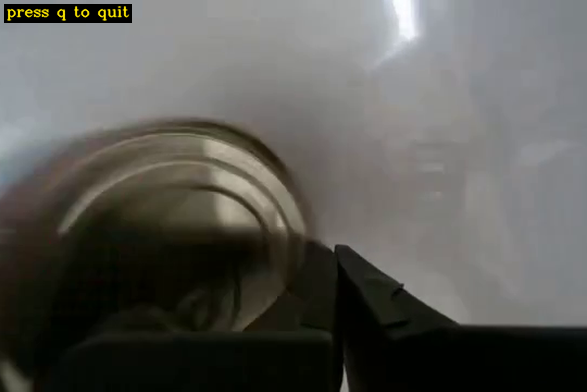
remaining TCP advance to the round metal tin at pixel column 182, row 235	13mm
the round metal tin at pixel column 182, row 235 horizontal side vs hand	left
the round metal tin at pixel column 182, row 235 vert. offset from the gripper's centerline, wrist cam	up: 1mm
